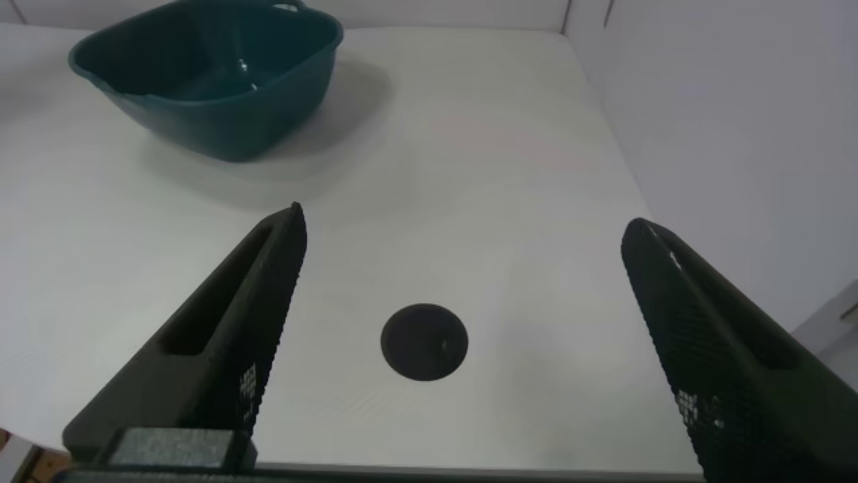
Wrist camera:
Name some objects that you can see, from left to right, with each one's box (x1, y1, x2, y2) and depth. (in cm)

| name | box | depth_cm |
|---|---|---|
| dark green plastic basin | [68, 0, 343, 161] | 50.4 |
| black round disc | [381, 305, 468, 381] | 28.4 |

